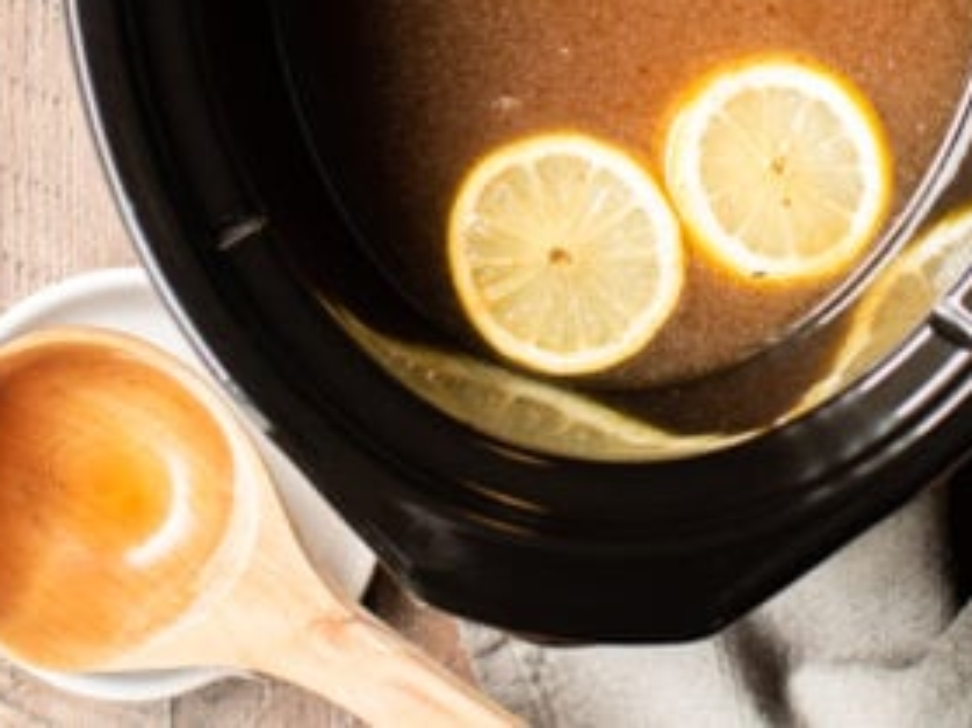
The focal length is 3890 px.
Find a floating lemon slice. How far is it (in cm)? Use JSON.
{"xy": [566, 252], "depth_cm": 92.4}
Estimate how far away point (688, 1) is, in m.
0.926
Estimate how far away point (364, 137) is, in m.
0.937
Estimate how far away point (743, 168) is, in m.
0.921
